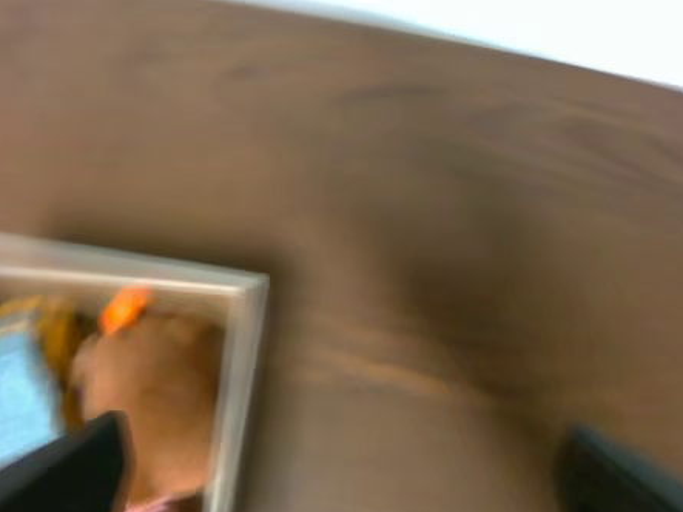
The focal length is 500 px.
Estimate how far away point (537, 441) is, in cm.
36.5
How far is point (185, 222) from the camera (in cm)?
40.5
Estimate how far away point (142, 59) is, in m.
0.458
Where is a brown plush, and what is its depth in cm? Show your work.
Pixel: (147, 369)
Edges: (146, 315), (146, 503)
Span in pixels = 503 - 315 = 188 px
Real span ≈ 10.9 cm
Depth = focal length * real span / span in pixels = 500 * 10.9 / 188 = 29.0 cm
